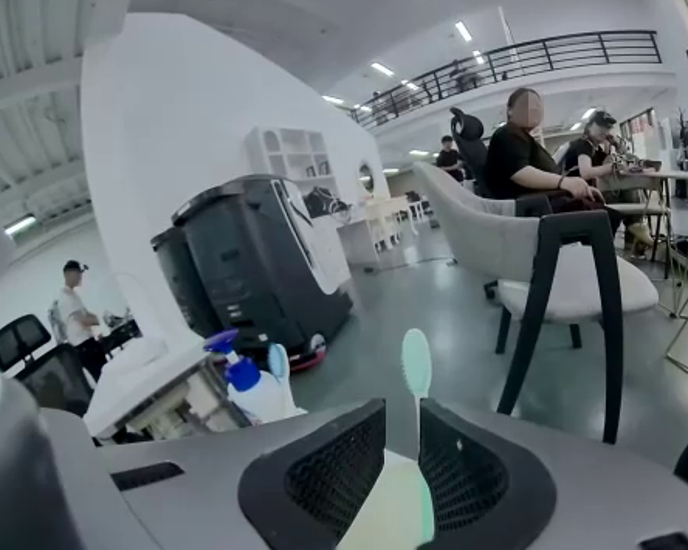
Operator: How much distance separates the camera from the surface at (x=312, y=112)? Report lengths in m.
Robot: It's 3.055m away.
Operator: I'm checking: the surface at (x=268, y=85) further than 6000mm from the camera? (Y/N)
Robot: N
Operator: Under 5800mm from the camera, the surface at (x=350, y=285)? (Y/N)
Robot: Y
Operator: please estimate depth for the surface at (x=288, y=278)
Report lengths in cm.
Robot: Around 125.6cm.
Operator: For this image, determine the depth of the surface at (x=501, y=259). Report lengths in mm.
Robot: I'd say 353mm.
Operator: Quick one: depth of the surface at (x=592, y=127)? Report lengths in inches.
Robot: Somewhere near 36.1in.
